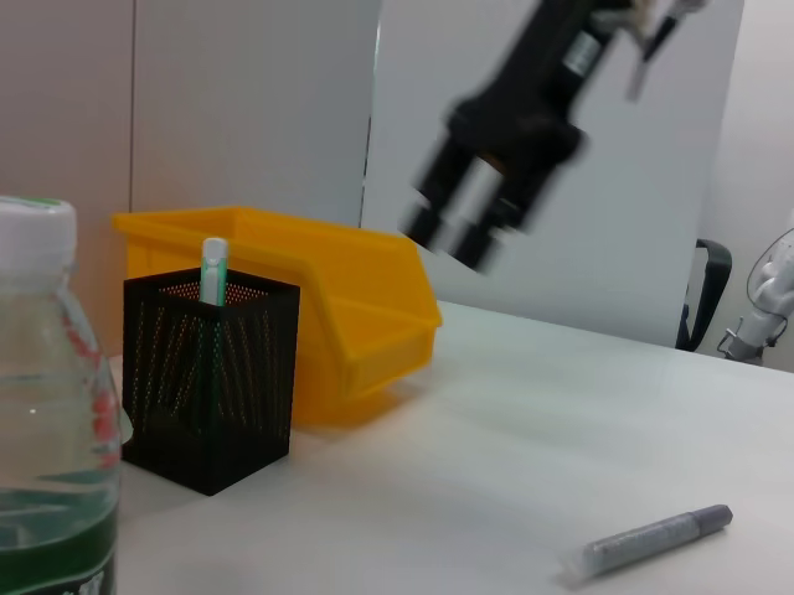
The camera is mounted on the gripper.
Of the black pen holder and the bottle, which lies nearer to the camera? the bottle
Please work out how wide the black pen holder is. 9.7 centimeters
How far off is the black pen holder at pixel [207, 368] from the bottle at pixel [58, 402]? 18.0 centimeters
